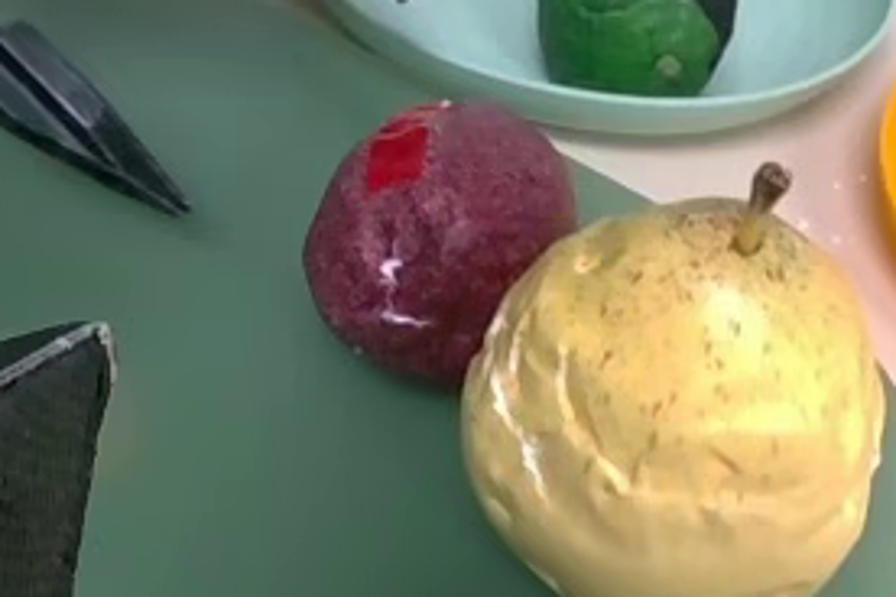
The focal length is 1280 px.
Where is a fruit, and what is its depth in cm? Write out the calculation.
Position in the image: (673, 420)
Opposite edges: (475, 491), (872, 359)
Size in pixels = √((872 - 475)² + (491 - 359)²) = 418 px
Actual size ≈ 7.0 cm
Depth = focal length × actual size / size in pixels = 1280 × 7.0 / 418 = 21.4 cm
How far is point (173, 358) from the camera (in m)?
0.277
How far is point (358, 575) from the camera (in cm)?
24.4
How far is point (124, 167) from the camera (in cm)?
29.9
